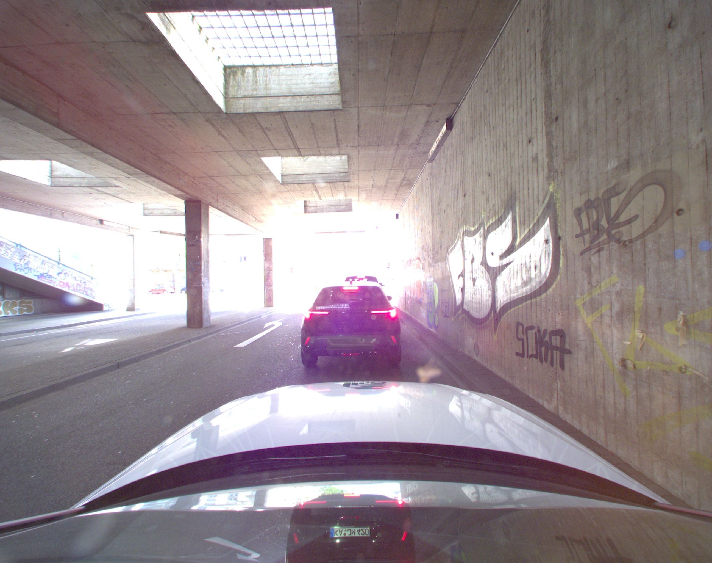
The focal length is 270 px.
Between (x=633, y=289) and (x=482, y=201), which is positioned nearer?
(x=633, y=289)

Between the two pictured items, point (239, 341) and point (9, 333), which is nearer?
point (239, 341)

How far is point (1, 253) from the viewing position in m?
10.3

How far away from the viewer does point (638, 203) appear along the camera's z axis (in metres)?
1.95

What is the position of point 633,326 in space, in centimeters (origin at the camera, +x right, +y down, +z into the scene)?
(206, 35, 201)

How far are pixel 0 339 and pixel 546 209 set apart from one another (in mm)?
14522

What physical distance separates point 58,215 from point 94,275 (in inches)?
267

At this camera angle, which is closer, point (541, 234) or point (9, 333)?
point (541, 234)

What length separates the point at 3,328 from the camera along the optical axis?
987 cm

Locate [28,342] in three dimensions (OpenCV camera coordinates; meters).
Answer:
(-9.36, 1.75, 7.51)

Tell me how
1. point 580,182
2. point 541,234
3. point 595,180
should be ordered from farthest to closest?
1. point 541,234
2. point 580,182
3. point 595,180

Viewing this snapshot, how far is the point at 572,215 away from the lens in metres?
2.55

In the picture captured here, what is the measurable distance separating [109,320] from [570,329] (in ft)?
58.1

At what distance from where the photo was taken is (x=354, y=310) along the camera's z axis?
438 centimetres

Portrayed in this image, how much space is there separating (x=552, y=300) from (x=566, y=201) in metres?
1.01

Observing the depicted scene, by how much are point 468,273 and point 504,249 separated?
134 centimetres

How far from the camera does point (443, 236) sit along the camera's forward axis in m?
6.46

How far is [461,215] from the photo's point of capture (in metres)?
5.30

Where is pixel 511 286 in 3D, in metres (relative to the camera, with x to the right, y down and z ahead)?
(2.03, 0.08, 3.60)

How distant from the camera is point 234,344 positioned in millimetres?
6623

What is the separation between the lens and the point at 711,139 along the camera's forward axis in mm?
1557

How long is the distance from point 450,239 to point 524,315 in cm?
299

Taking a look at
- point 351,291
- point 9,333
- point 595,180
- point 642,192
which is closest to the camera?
point 642,192
